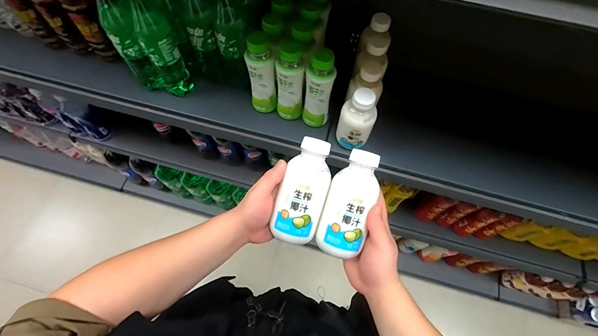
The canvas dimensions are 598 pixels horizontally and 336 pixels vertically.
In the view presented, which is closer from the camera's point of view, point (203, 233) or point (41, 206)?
point (203, 233)

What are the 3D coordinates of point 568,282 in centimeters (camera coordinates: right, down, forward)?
(102.1, 43.3, 105.3)

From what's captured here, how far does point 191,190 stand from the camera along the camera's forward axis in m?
1.21

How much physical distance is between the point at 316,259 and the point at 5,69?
121.9 cm

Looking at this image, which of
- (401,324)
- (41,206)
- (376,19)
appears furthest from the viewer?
(41,206)

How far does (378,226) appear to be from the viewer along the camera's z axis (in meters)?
0.37

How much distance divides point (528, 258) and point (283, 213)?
3.529 ft

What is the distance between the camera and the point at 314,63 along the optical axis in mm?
502

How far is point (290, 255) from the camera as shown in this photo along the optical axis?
1361 mm

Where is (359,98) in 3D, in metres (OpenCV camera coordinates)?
(0.108, -0.123, 0.503)

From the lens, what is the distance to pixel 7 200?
4.895ft

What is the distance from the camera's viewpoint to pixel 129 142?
1057 mm

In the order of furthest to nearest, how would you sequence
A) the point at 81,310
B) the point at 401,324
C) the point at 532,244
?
the point at 532,244 → the point at 401,324 → the point at 81,310

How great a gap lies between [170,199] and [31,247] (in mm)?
714

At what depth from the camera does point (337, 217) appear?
1.225 feet

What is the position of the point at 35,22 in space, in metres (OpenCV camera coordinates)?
(-0.590, -0.326, 0.659)

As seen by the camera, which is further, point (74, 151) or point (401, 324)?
point (74, 151)

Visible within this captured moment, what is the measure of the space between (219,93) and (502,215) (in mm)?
831

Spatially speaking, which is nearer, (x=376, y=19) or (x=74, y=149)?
(x=376, y=19)

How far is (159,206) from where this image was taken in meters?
1.42

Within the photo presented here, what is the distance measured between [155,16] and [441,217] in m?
0.93

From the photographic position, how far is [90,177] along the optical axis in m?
1.48

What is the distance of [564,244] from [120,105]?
1308mm
